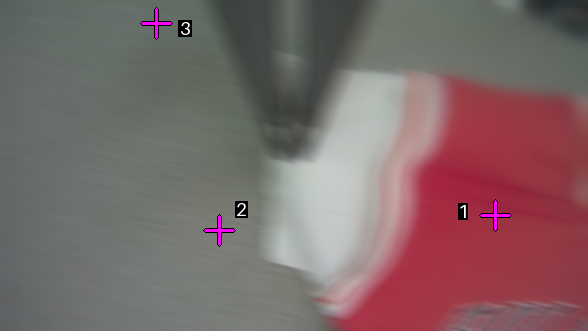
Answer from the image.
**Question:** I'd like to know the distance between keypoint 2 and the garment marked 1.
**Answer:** Close to 18.7 centimetres.

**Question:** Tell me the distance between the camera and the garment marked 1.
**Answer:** Its depth is about 14.1 centimetres.

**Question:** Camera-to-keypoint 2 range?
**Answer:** The camera is 16.3 centimetres from keypoint 2.

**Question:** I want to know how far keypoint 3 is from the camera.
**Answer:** It's about 16.0 centimetres away.

